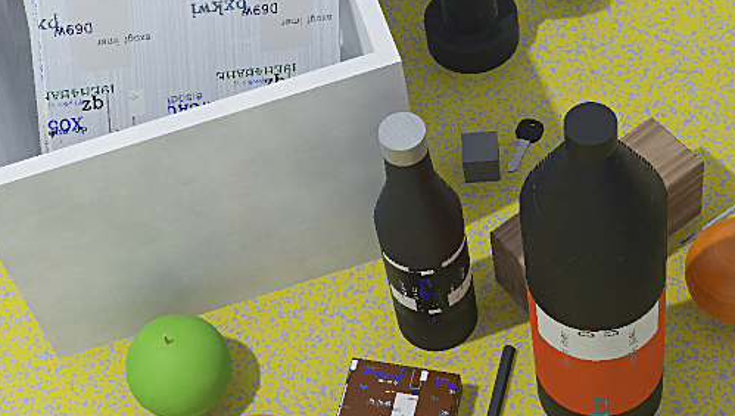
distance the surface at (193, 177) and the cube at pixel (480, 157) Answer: 10.0 in
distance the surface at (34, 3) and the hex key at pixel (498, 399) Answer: 16.7 in
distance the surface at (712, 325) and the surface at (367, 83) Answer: 12.4 in
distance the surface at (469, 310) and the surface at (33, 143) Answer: 16.1 in
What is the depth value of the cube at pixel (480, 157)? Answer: 48.8 in
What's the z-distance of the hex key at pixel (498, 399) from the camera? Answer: 45.1 in
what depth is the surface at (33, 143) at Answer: 52.3 in
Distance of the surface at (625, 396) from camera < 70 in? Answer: Yes
